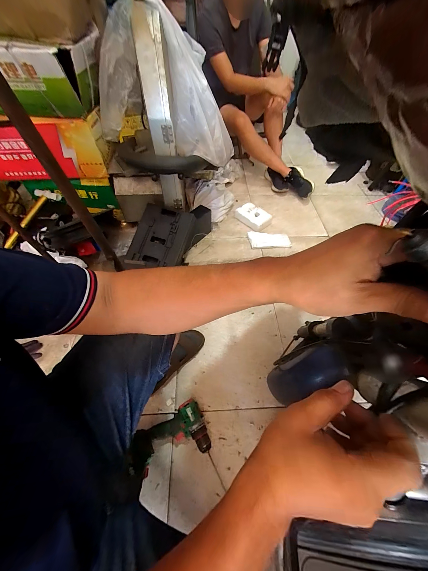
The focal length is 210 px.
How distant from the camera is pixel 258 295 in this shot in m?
0.213

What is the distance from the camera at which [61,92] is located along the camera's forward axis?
0.748 metres

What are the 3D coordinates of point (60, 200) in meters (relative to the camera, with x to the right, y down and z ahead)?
(-0.775, -0.431, 1.099)

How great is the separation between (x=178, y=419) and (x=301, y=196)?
1333 millimetres

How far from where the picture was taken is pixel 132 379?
14.68 inches

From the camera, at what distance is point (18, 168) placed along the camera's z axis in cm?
98.5

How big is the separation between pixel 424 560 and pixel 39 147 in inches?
37.07

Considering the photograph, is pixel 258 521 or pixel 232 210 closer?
pixel 258 521

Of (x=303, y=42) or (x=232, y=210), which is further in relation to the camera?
(x=232, y=210)

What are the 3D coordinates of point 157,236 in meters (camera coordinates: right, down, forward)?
(-0.248, -0.221, 0.965)

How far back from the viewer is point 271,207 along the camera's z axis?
1.338 metres

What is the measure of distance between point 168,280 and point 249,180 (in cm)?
143.8

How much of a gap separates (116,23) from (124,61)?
3.81 inches

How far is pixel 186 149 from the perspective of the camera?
33.61 inches

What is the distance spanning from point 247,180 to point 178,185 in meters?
0.665

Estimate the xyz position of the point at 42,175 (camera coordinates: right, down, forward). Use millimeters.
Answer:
(-786, -511, 995)

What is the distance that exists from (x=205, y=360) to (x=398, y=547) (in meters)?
0.578

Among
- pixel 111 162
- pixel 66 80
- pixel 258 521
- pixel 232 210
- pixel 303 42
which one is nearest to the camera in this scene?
pixel 258 521

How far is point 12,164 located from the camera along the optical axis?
968mm

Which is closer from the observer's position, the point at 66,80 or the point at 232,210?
the point at 66,80

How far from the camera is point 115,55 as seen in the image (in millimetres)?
622

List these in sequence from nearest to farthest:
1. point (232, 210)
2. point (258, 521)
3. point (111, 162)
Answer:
1. point (258, 521)
2. point (111, 162)
3. point (232, 210)

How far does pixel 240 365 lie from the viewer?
2.594ft
